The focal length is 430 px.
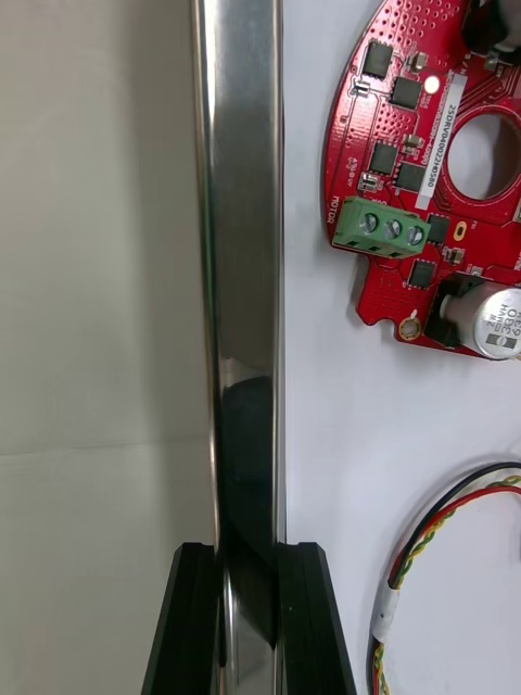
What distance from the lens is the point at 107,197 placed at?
0.109 m

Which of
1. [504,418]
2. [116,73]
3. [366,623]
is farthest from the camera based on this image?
[366,623]

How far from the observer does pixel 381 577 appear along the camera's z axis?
0.170 metres

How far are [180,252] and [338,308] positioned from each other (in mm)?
49

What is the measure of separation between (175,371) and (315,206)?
62 millimetres

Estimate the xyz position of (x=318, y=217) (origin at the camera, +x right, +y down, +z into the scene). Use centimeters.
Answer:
(1.9, -3.6, 11.9)

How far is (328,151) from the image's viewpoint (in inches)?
4.48

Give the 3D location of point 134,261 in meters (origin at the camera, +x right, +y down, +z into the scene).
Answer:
(-0.032, -0.023, 0.115)

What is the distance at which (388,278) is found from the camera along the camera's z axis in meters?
0.129

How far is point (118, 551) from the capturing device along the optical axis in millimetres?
142

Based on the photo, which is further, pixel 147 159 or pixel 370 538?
pixel 370 538

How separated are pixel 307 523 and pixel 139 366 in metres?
0.084

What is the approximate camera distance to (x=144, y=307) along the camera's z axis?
0.393 feet

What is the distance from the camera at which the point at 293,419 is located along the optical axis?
139 millimetres

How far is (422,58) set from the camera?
0.110 m

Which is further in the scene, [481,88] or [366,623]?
[366,623]

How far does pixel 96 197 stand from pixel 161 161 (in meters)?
0.019

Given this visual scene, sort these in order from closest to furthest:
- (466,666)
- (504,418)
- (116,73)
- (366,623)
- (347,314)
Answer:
(116,73), (347,314), (504,418), (366,623), (466,666)

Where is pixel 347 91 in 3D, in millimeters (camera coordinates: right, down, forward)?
(25, -66, 109)

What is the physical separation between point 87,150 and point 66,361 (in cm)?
5.6

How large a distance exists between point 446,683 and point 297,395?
0.591 feet

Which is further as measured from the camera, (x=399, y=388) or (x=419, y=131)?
(x=399, y=388)

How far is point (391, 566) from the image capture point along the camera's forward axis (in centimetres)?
16.9
